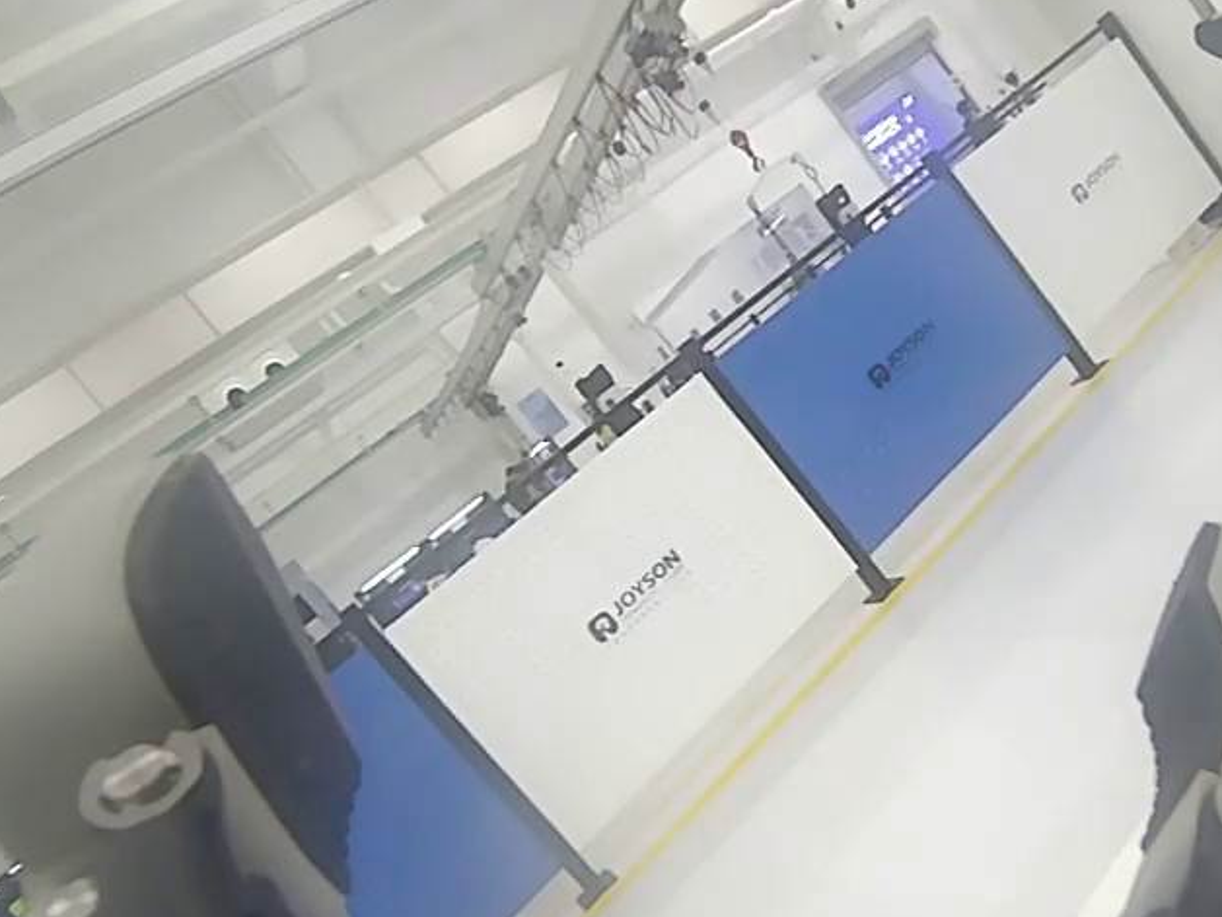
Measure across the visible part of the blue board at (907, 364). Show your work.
Actual size ≈ 78.5 cm
Edge pixels: (831, 272), (974, 446)
Size in the image = sqrt((974 - 831)^2 + (446 - 272)^2) = 225 px
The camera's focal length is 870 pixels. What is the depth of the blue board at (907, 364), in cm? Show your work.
Distance = focal length * actual size / size in the image = 870 * 78.5 / 225 = 303.5 cm
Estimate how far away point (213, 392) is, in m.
4.266
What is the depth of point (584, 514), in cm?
266.0
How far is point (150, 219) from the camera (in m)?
3.912
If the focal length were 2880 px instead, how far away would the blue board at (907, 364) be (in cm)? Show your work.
Distance = focal length * actual size / size in the image = 2880 * 78.5 / 225 = 1004.8 cm
